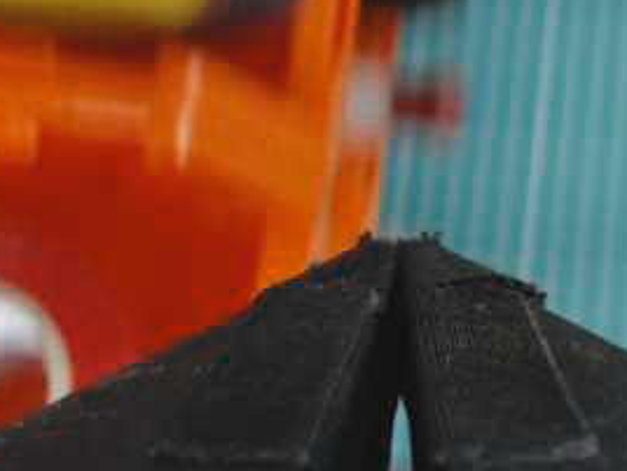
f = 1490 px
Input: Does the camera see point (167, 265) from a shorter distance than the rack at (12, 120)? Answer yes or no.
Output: no
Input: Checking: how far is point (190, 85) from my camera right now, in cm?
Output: Somewhere near 26.9 cm.
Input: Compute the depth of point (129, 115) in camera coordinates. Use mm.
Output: 270 mm or so.
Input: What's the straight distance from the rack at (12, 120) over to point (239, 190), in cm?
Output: About 4.5 cm, straight-line.
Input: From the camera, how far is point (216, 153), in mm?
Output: 274 mm.
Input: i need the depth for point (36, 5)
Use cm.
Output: 33.8 cm, roughly.
